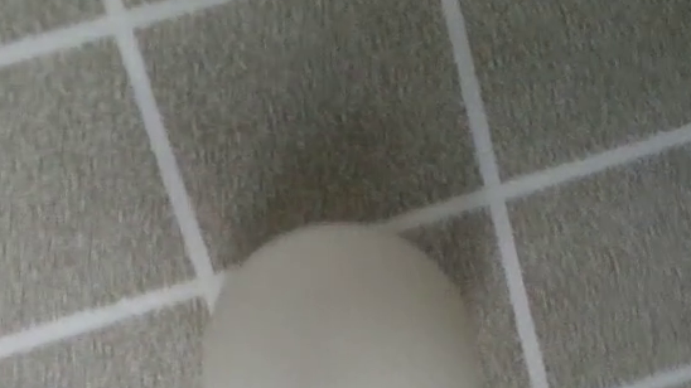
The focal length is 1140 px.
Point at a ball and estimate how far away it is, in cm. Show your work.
Position in the image: (341, 349)
Edge pixels: (203, 368), (477, 368)
Span in pixels = 477 − 203 = 274 px
True span ≈ 3.9 cm
Depth = focal length × true span ÷ span in pixels = 1140 × 3.9 ÷ 274 = 16.2 cm
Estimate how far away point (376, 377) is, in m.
0.152
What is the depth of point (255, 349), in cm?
15.5
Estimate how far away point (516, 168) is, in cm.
17.9
